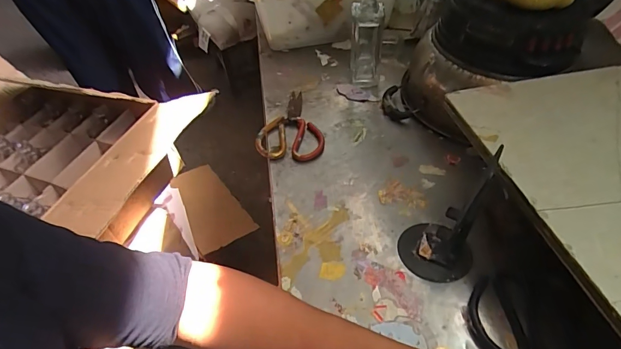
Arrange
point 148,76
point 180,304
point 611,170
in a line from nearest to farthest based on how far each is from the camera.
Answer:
point 180,304 < point 611,170 < point 148,76

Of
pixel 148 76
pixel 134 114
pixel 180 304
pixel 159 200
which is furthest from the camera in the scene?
pixel 148 76

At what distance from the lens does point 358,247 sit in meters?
0.50

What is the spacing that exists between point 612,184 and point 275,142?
0.47 metres

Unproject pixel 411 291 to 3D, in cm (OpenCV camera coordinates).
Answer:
(12.1, 14.0, 45.3)

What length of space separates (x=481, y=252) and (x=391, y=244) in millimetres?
111

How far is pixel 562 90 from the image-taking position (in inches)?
19.75

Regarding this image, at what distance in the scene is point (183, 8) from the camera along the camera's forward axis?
1.85 metres

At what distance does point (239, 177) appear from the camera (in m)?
1.50

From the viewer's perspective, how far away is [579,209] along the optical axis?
372 millimetres

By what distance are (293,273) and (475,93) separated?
0.35 meters

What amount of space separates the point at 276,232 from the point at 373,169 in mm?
199

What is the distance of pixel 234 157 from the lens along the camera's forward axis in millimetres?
1520

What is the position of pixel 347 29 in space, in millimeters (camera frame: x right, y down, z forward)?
(88, -342, 894)

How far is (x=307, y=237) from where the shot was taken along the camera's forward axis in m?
0.52

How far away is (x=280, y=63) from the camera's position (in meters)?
0.87

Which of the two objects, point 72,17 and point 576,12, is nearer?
point 576,12

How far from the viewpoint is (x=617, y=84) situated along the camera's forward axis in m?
0.51

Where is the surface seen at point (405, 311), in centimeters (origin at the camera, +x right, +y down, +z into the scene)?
(11.0, 15.9, 43.9)

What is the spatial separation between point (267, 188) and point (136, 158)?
860 mm

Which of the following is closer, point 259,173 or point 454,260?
point 454,260

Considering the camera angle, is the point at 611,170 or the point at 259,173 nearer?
the point at 611,170

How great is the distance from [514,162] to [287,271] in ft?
0.97
